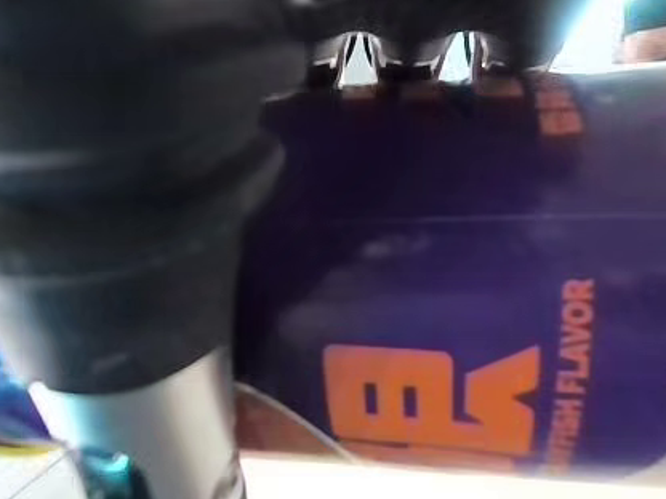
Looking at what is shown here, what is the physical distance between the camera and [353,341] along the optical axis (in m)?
0.08

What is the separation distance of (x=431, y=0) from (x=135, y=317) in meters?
0.06

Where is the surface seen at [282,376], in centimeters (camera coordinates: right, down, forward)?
(-0.9, 2.2, 8.3)

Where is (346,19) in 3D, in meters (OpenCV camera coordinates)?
(0.002, -0.034, 0.074)

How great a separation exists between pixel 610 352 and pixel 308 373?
1.87 inches

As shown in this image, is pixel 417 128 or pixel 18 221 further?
pixel 417 128

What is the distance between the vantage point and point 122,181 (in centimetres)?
4.9

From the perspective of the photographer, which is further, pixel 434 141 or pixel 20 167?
pixel 434 141

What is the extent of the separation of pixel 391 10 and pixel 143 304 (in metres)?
0.06

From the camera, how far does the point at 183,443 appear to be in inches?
2.75

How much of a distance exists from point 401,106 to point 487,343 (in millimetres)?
44

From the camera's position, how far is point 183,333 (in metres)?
0.06

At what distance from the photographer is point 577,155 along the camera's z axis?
0.260 feet

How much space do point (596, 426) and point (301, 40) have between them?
7.3 cm

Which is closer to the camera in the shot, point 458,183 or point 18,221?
point 18,221

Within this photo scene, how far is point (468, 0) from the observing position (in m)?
0.07

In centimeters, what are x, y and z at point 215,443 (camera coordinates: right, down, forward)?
(-1.8, 3.0, 7.4)

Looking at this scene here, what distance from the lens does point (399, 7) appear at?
72 mm

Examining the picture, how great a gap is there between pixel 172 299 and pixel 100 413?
21mm

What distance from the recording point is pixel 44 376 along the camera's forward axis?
0.06 meters

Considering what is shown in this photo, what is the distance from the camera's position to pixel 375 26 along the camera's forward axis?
0.08 m
